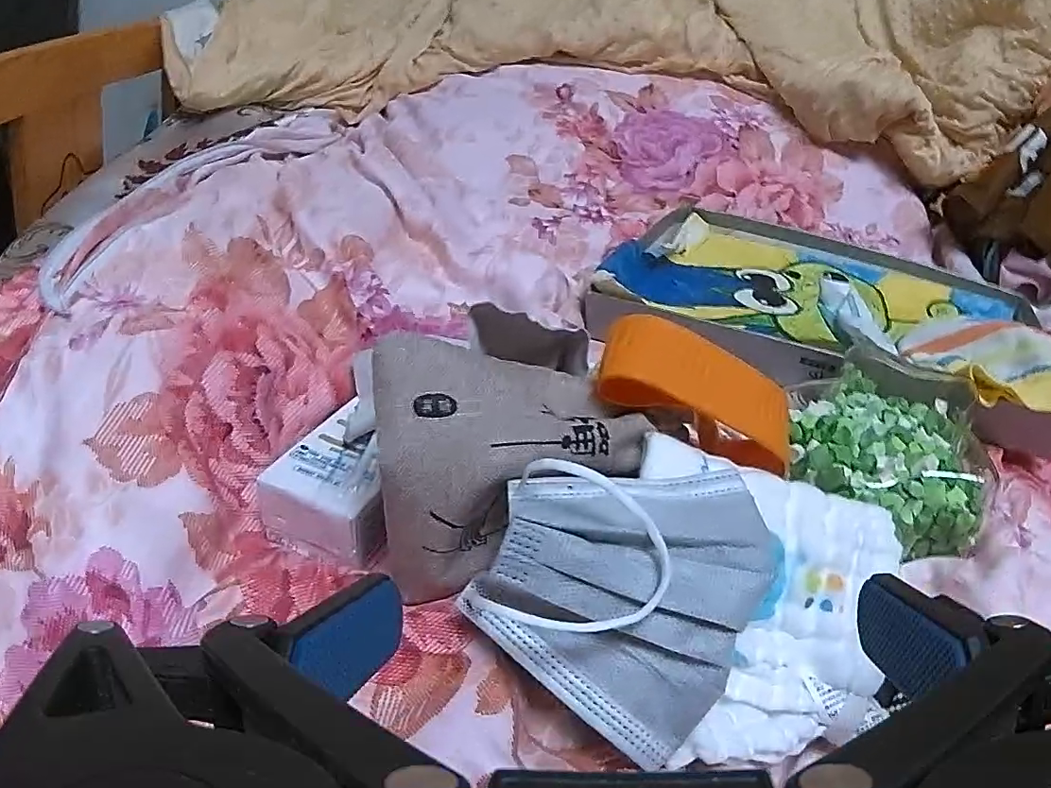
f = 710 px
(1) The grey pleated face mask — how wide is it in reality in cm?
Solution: 9.3 centimeters.
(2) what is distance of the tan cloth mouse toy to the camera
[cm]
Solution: 23.9 centimeters.
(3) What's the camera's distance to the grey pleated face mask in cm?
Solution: 21.5 centimeters.
